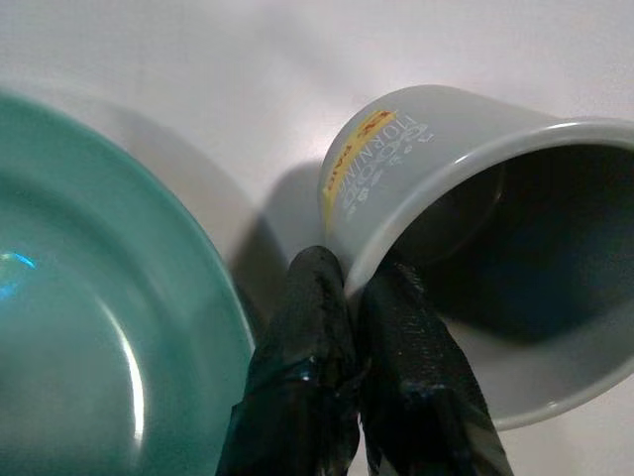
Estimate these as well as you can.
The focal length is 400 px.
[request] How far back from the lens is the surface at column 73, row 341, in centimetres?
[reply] 11.9 centimetres.
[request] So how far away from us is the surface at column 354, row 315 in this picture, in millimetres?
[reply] 78 millimetres.
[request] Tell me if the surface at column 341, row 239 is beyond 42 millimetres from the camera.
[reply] Yes.
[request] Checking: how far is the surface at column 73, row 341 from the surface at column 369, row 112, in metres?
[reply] 0.109 metres.
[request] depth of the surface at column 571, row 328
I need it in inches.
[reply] 3.8 inches.
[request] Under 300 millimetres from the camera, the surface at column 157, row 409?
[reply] Yes.
